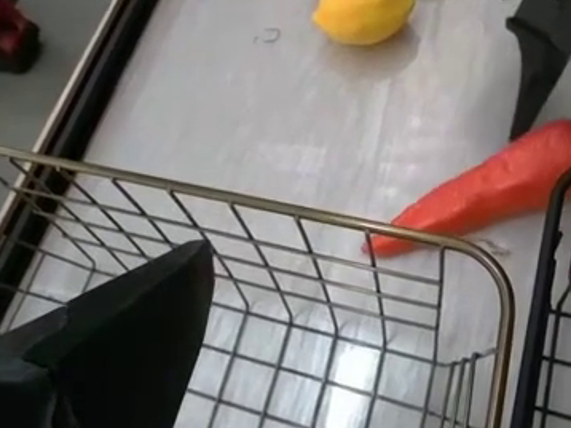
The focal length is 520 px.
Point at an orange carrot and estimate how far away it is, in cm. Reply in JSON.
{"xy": [504, 189], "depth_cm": 28.8}
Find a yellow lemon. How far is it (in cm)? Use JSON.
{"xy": [366, 2], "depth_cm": 34.6}
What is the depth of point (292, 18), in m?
0.41
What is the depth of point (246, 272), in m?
0.33
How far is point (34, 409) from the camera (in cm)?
5.4
